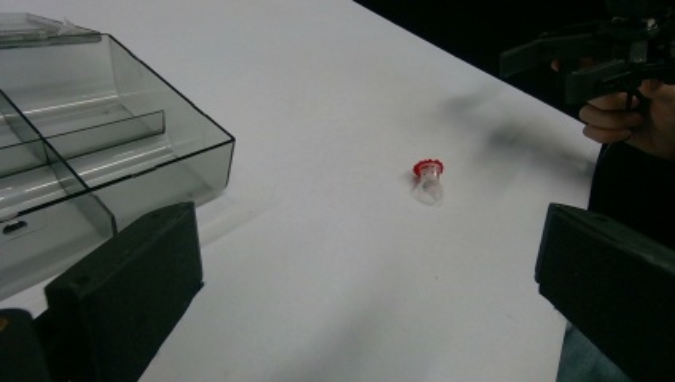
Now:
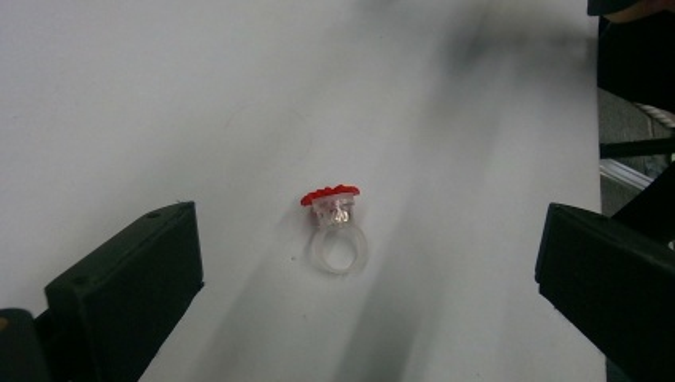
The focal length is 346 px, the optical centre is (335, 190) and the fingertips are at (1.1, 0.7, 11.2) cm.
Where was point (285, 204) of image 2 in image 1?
[403, 170]
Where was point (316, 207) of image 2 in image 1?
[422, 169]
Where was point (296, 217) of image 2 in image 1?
[408, 176]
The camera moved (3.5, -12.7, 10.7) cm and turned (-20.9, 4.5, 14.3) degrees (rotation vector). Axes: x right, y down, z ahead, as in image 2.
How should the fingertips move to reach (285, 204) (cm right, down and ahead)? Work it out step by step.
Same point in image 1: (403, 170)
Lens distortion: small
Corrected for the turn = (403, 170) rotated by (20.9, -4.5, -14.3) degrees = (356, 22)
Disparity in y = 22 - 204 = -182 px
Pixels from centre = 22 - 190 = -168 px
Depth = (focal length * move down - pixels from centre * move ahead) / disparity = (346 * (-12.7) - (-168) * 10.7) / (-182) = (-4394.2 - (-1797.6)) / (-182) = -2596.6 / (-182) = 14.3 cm
Right of the camera = (x - centre x) * depth / focal length = (285 - 335) * 14.3 / 346 = -2.1 cm
Down from the camera = (y - centre y) * depth / focal length = (204 - 190) * 14.3 / 346 = 0.6 cm
Offset = (right, down, depth) - fingertips = (-2.1, 0.6, 14.3) - (1.1, 0.7, 11.2) = (-3.2, -0.1, 3.1) cm
If I closed now, would that point be between the fingertips? no
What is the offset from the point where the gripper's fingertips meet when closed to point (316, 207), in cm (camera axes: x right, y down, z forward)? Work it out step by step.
Same point in image 1: (422, 169)
Lens distortion: small
Corrected for the turn = (422, 169) rotated by (20.9, -4.5, -14.3) degrees = (376, 16)
Disparity in y = 16 - 207 = -191 px
Pixels from centre = 16 - 190 = -174 px
Depth = (focal length * move down - pixels from centre * move ahead) / disparity = (346 * (-12.7) - (-174) * 10.7) / (-191) = (-4394.2 - (-1861.8)) / (-191) = -2532.4 / (-191) = 13.3 cm
Right of the camera = (x - centre x) * depth / focal length = (316 - 335) * 13.3 / 346 = -0.7 cm
Down from the camera = (y - centre y) * depth / focal length = (207 - 190) * 13.3 / 346 = 0.7 cm
Offset = (right, down, depth) - fingertips = (-0.7, 0.7, 13.3) - (1.1, 0.7, 11.2) = (-1.8, 0.0, 2.1) cm
If I closed now, would that point be between the fingertips? no
